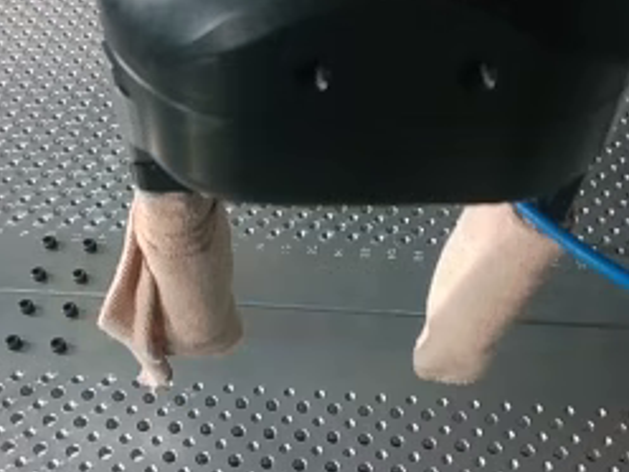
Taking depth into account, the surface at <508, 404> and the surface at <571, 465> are 51 millimeters apart.
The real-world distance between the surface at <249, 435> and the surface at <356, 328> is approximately 104 millimeters.
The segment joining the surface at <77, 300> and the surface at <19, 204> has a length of 112 millimeters.
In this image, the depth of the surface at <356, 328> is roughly 521 millimeters.
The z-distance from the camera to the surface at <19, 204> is 598 millimeters.
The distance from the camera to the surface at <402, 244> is 570 millimeters.
